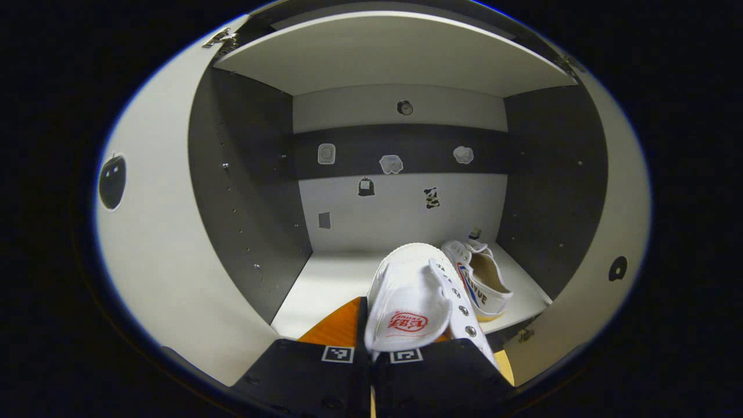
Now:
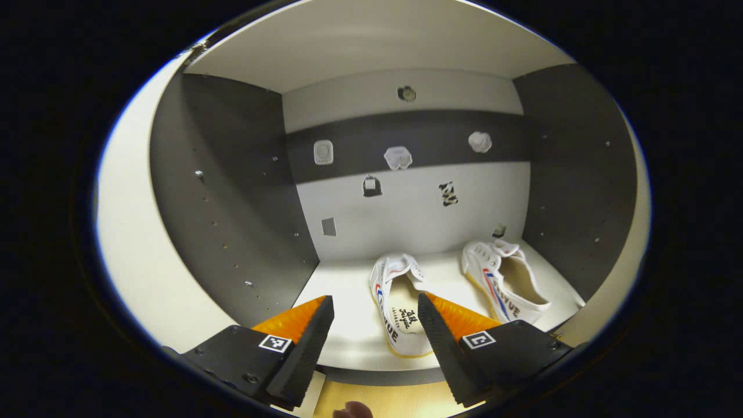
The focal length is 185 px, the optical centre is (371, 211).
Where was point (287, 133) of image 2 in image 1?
[294, 133]
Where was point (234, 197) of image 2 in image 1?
[251, 189]
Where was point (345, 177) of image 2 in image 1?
[343, 177]
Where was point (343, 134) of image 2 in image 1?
[345, 139]
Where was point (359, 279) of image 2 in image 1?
[348, 269]
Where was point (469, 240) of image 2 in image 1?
[447, 239]
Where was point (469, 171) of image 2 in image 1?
[451, 179]
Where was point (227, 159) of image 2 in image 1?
[247, 155]
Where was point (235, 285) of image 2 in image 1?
[246, 267]
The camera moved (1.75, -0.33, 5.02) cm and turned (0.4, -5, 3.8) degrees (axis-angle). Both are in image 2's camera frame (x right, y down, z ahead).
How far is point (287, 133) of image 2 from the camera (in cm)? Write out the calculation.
In image 1: (294, 133)
Lens distortion: too large to triangulate
Estimated depth: about 30.9 cm
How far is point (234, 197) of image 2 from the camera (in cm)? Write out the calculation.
In image 1: (251, 189)
Lens distortion: too large to triangulate
Estimated depth: about 18.3 cm
